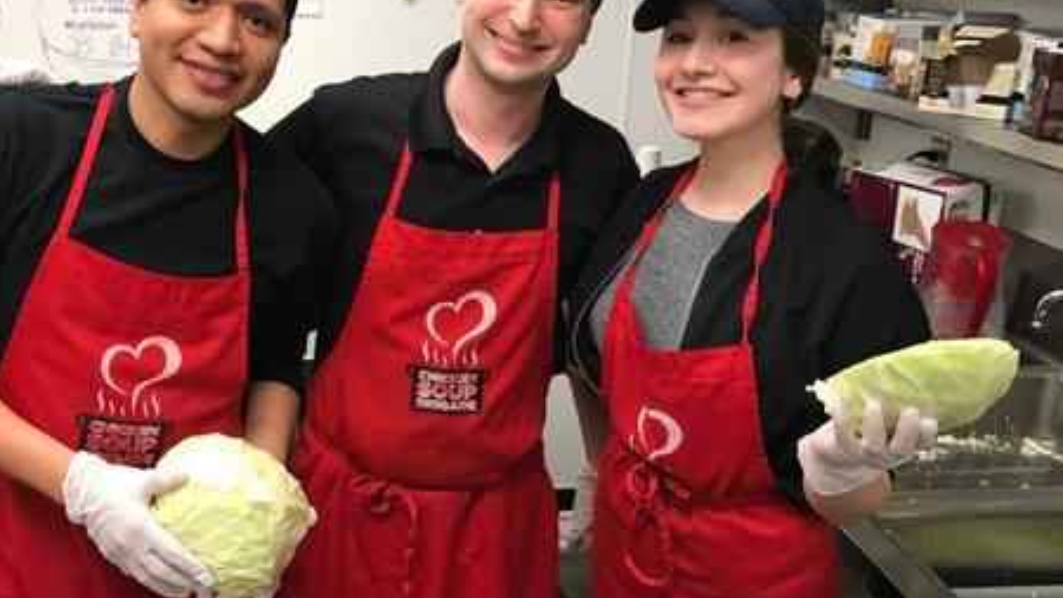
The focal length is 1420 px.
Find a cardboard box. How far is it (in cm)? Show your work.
Pixel: (920, 204)
Edge pixels: (849, 202), (1000, 209)
Size in the image = √((1000 − 849)² + (209 − 202)²) = 151 px
Physical size ≈ 24.9 cm
Distance from the camera = focal length × physical size / size in the image = 1420 × 24.9 / 151 = 234.2 cm
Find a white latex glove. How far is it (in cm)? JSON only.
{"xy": [133, 523], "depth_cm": 146.0}
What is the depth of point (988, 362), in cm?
144.8
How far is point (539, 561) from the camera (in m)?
1.900
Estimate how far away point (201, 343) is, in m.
1.599
